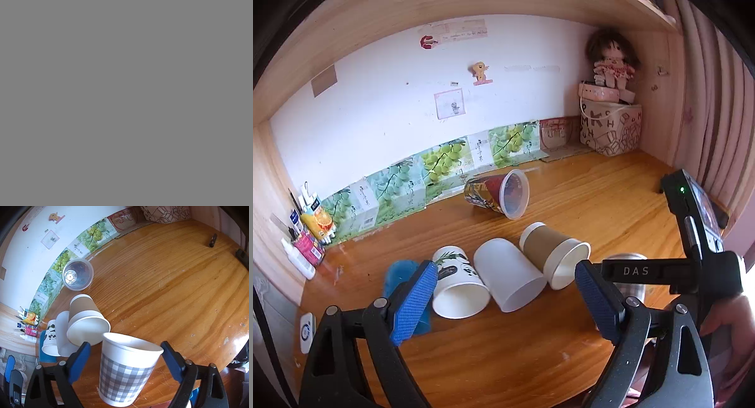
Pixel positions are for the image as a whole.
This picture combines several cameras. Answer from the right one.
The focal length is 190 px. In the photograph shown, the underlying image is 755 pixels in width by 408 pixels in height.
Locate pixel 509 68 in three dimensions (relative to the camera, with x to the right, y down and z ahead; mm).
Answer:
(12, -368, 405)

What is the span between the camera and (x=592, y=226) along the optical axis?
320 millimetres

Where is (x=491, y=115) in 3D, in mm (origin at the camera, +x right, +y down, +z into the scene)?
(-35, -251, 470)

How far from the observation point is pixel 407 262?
0.251 meters

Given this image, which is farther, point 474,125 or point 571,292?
point 474,125

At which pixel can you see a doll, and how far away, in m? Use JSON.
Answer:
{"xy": [612, 68], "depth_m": 0.385}

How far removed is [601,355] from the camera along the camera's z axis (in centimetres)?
15.7

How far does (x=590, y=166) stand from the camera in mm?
478

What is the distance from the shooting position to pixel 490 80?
0.410 meters

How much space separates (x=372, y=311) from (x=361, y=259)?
1.231 feet

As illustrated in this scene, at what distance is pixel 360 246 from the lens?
0.359 m

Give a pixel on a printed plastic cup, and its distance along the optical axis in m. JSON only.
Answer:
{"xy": [501, 194], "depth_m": 0.311}

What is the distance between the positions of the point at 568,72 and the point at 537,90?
125 mm

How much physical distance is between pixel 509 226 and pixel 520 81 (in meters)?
0.386

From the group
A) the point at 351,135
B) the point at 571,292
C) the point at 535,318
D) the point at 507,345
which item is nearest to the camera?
the point at 507,345

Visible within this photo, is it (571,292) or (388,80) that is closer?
(571,292)

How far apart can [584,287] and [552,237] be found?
5.89 inches

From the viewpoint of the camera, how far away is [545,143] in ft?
1.886

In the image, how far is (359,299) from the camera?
9.88 inches
